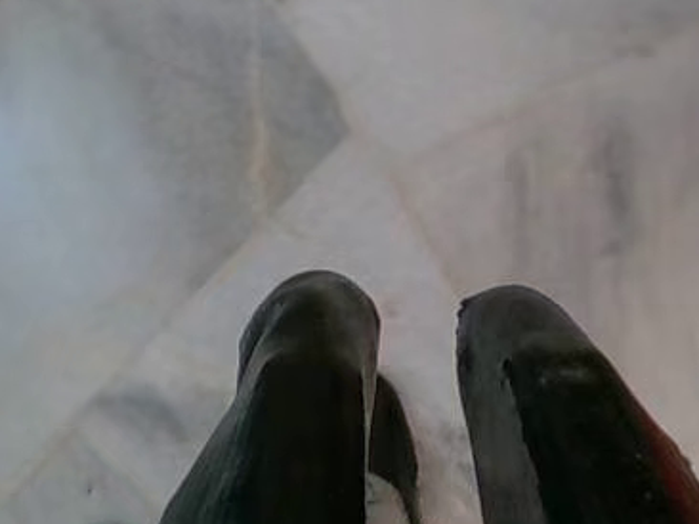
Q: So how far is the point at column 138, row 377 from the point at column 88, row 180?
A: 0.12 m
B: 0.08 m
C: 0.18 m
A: C: 0.18 m
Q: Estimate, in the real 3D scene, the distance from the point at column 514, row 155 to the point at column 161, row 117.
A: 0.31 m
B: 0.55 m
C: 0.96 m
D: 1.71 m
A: A: 0.31 m
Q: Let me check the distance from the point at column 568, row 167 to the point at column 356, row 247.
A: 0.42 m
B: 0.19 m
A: B: 0.19 m
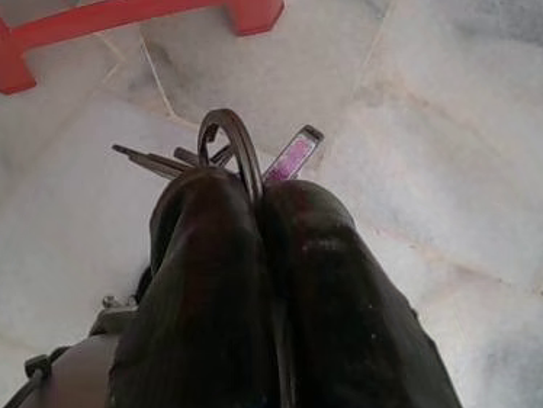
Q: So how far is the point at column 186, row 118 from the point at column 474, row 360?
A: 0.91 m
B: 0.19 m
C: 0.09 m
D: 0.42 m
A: D: 0.42 m
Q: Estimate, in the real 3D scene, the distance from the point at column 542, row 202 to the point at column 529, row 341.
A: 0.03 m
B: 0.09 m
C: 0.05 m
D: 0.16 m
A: D: 0.16 m
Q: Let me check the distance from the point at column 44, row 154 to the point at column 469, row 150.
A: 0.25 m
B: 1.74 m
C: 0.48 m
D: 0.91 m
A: C: 0.48 m
